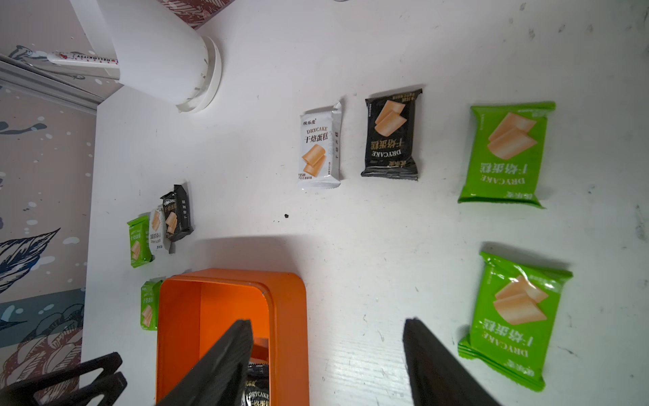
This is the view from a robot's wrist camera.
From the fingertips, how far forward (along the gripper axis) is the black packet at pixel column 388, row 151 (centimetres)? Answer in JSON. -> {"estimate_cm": 14.8}
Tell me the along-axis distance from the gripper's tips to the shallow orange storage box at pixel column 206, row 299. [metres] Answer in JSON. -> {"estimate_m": 0.171}
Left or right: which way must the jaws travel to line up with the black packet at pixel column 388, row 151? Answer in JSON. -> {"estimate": "right"}
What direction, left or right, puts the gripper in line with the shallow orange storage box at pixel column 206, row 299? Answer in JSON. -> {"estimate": "left"}
